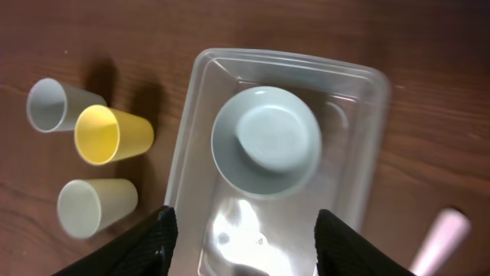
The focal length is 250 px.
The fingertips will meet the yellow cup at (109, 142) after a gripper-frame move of 18.9 centimeters left, 8.0 centimeters down and 24.1 centimeters forward.
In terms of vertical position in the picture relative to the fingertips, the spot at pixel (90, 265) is further down.
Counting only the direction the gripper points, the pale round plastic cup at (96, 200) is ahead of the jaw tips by 19.7 centimeters.
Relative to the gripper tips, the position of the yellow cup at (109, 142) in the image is higher.
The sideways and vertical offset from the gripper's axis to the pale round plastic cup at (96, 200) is 20.1 centimeters left and 14.7 centimeters down.
